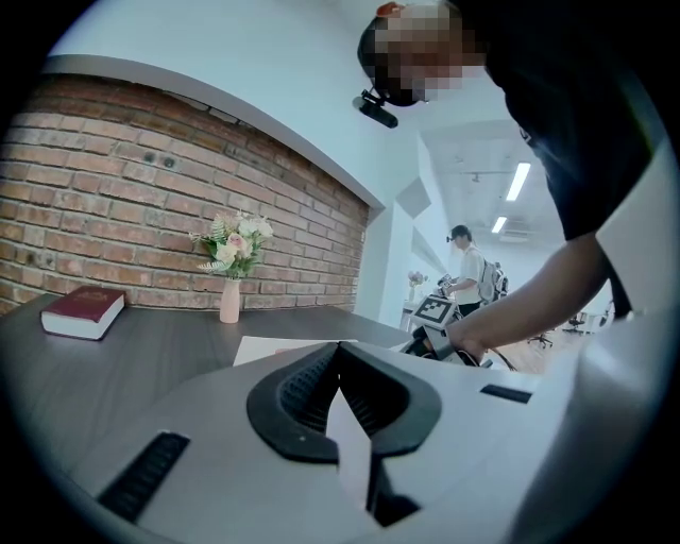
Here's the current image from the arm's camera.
Prompt: What's the z-distance of point (409, 141) from the camera?
Response: 898 millimetres

Prompt: Length of the straight line joining point (310, 283) and point (412, 175)?
Response: 907 millimetres

Prompt: What's the distance to point (472, 187) from the camera position?
Response: 2530 millimetres

Prompt: I want to know how far point (412, 175) is from the camera.
Response: 884 millimetres

Prompt: please estimate depth for point (221, 337)
Response: 322 millimetres

